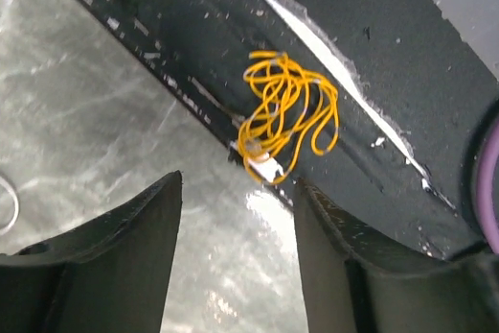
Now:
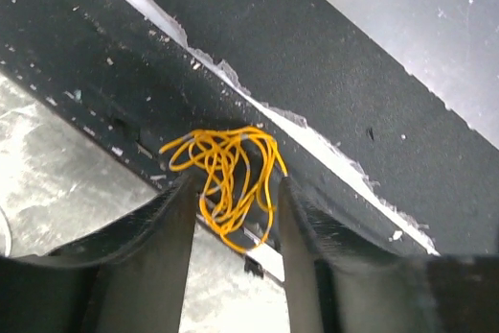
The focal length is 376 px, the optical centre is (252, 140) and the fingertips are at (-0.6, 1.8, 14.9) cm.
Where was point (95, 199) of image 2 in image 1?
[85, 72]
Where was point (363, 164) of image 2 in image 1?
[356, 63]
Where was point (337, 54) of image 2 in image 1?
out of view
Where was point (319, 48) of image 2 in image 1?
out of view
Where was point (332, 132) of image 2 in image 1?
[331, 27]
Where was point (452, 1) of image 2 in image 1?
out of view
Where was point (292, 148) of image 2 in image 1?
[289, 40]
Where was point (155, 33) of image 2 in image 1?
out of view
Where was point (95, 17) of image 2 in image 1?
out of view
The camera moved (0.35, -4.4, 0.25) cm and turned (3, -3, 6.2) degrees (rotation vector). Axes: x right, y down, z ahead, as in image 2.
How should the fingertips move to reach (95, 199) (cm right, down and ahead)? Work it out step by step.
Match in image 1: (85, 72)
Lens distortion: small
With the camera's turn undone = (85, 72) rotated by (-3, 3, -6.2) degrees = (104, 110)
Parallax in y = 110 - 199 = -89 px
Pixels from centre = 110 - 140 = -30 px
Depth = (focal length * move down - pixels from centre * move ahead) / parallax = (376 * (-4.4) - (-30) * 0.25) / (-89) = (-1654.4 - (-7.5)) / (-89) = -1646.9 / (-89) = 18.5 cm
Right of the camera = (x - centre x) * depth / focal length = (95 - 252) * 18.5 / 376 = -7.7 cm
Down from the camera = (y - centre y) * depth / focal length = (199 - 140) * 18.5 / 376 = 2.9 cm
From the fingertips = (right, down, depth) - fingertips = (-7.7, 2.9, 18.5) - (-0.6, 1.8, 14.9) = (-7.1, 1.1, 3.6) cm
Between the fingers? no
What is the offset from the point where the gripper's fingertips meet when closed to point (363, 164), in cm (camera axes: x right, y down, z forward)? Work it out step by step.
Match in image 1: (356, 63)
Lens distortion: small
With the camera's turn undone = (356, 63) rotated by (-3, 3, -6.2) degrees = (368, 70)
Parallax in y = 70 - 164 = -94 px
Pixels from centre = 70 - 140 = -70 px
Depth = (focal length * move down - pixels from centre * move ahead) / parallax = (376 * (-4.4) - (-70) * 0.25) / (-94) = (-1654.4 - (-17.5)) / (-94) = -1636.9 / (-94) = 17.4 cm
Right of the camera = (x - centre x) * depth / focal length = (363 - 252) * 17.4 / 376 = 5.1 cm
Down from the camera = (y - centre y) * depth / focal length = (164 - 140) * 17.4 / 376 = 1.1 cm
From the fingertips = (right, down, depth) - fingertips = (5.1, 1.1, 17.4) - (-0.6, 1.8, 14.9) = (5.7, -0.7, 2.5) cm
Between the fingers? no
